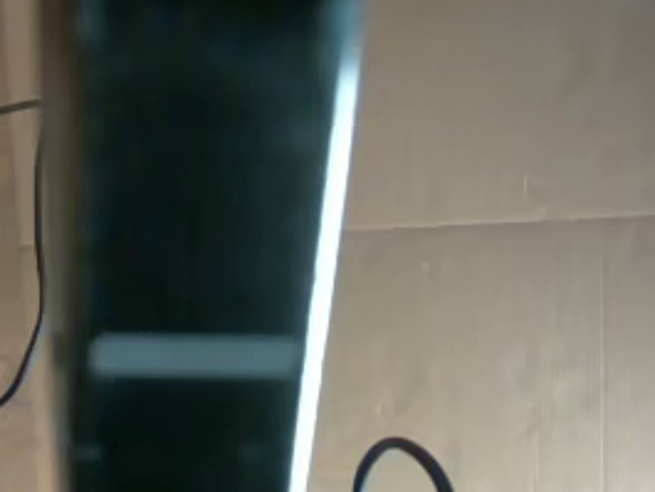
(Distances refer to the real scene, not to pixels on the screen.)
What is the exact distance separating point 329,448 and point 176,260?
939mm

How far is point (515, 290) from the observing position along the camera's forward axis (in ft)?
3.17

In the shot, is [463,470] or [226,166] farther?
[463,470]

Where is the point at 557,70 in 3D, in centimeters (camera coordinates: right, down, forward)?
(24.3, -19.1, 94.5)

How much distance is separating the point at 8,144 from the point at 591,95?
0.66 m

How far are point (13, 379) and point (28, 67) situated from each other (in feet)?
1.22

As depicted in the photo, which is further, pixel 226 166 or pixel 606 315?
pixel 606 315

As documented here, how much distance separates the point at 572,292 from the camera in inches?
38.25

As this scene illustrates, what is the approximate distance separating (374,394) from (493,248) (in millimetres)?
212

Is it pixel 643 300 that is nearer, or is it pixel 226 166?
pixel 226 166

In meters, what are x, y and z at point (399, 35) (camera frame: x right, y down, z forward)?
(0.074, -0.231, 0.921)

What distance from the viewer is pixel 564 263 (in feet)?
3.17

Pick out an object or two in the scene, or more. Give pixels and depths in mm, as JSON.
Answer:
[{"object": "phone", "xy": [194, 231], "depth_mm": 46}]

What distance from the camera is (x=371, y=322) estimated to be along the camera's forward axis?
950 millimetres

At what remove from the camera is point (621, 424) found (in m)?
0.99

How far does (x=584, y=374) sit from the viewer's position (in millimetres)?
981

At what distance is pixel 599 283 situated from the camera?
973 millimetres

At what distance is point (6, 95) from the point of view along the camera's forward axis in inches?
35.12
